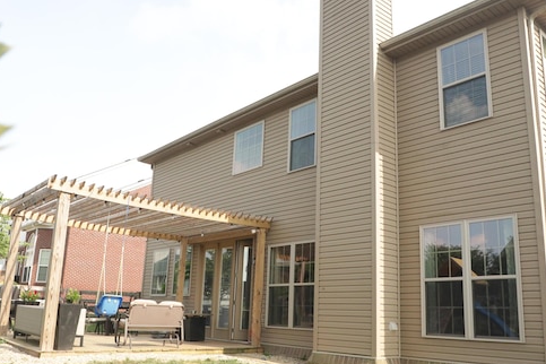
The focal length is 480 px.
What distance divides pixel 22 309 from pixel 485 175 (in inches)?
343

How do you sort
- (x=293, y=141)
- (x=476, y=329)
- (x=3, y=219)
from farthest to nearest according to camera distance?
(x=3, y=219), (x=293, y=141), (x=476, y=329)

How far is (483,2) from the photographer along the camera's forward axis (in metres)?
7.70

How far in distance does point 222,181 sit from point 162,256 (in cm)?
334

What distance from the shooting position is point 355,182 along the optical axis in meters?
8.56

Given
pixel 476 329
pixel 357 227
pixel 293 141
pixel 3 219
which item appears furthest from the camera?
pixel 3 219

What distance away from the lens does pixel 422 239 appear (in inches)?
317

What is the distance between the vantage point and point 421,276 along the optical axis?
787 cm

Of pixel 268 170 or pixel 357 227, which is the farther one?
pixel 268 170

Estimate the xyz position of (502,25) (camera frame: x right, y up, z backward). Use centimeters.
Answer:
(365, 249, -783)

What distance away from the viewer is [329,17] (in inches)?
391

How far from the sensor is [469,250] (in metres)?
7.34

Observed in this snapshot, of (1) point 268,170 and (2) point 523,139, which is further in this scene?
(1) point 268,170

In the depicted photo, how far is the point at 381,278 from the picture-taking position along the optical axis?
7805 millimetres

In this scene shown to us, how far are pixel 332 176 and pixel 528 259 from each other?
3578 millimetres

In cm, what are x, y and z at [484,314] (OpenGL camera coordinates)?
(309, -194, -698)

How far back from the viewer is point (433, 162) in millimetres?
8216

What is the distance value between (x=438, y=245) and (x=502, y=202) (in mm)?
1217

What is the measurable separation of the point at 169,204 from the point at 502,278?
5834 millimetres

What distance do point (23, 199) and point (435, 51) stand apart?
8.19 m

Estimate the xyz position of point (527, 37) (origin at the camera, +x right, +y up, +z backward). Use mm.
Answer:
(3888, 2197, -7506)

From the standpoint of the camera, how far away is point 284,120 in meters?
11.4

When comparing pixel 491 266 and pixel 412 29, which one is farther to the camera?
pixel 412 29
